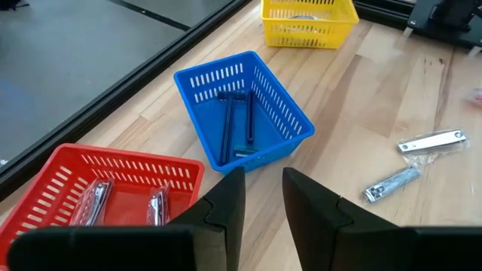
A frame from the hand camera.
**Sorting the image centre and the red basket located at (141, 172) by x descending, which comes first, the object or the centre?**
the centre

**Starting from the middle of the photo, should the arm slide right or left to touch the red basket located at (141, 172)?**
left

